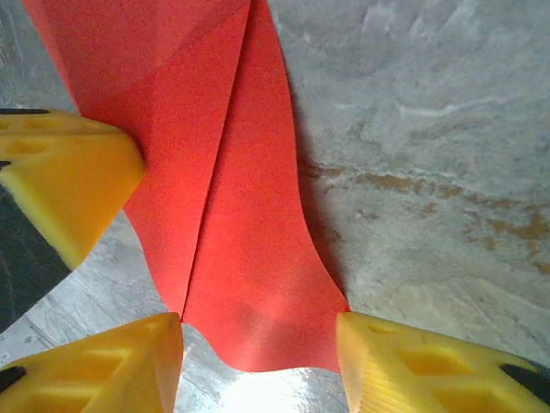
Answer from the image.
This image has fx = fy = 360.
Q: What's the left-right and up-down distance between where the gripper is pointing and the red paper at (238,200) in centimetres? Answer in JSON. Count right and up as positive.
A: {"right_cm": -0.6, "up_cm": 2.9}
